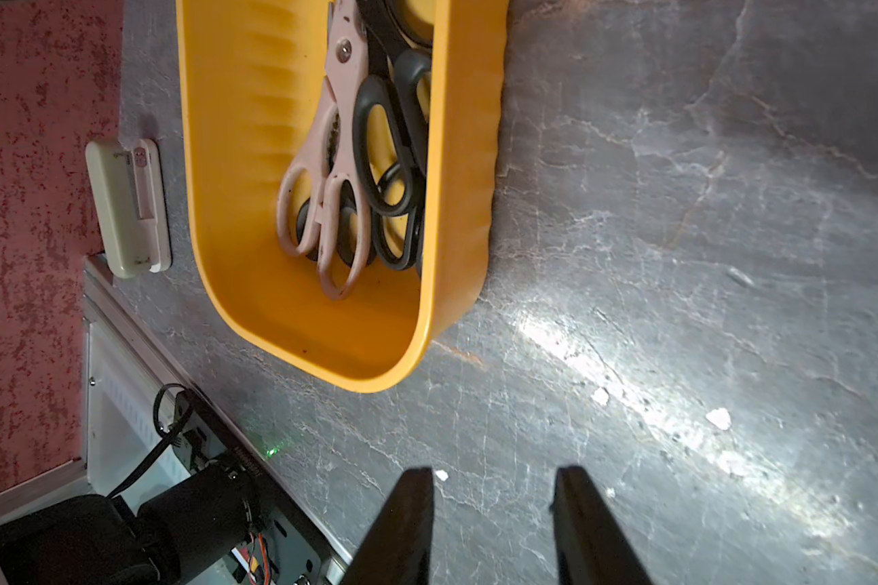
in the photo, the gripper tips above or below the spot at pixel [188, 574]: above
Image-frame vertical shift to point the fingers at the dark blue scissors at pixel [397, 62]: up
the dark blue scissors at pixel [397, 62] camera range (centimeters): 21.5
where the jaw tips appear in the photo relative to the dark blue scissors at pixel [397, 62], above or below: below
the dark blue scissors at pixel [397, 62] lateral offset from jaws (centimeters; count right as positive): -4.4
